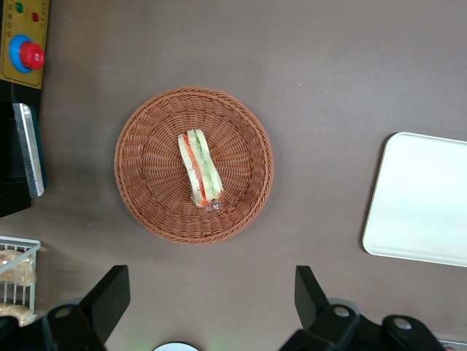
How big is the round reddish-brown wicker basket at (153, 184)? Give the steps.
Physical size ≈ 29.4 cm
Edges: (114, 165), (273, 165)
Apparent size = 273 - 114 = 159 px
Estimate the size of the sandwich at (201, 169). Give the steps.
Physical size ≈ 14.1 cm
Edges: (191, 130), (210, 204)
Apparent size = √((210 - 191)² + (204 - 130)²) = 76 px
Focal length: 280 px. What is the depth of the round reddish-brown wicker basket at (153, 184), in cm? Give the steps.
Depth = focal length · physical size / apparent size = 280 · 29.4 / 159 = 51.8 cm
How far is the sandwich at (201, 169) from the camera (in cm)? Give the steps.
Depth = focal length · physical size / apparent size = 280 · 14.1 / 76 = 51.9 cm
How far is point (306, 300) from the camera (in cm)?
12.4
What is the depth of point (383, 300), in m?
0.637
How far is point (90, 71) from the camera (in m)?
0.542
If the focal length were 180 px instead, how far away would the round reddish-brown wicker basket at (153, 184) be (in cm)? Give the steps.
Depth = focal length · physical size / apparent size = 180 · 29.4 / 159 = 33.3 cm
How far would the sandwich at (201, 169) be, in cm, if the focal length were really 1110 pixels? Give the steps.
Depth = focal length · physical size / apparent size = 1110 · 14.1 / 76 = 205.9 cm
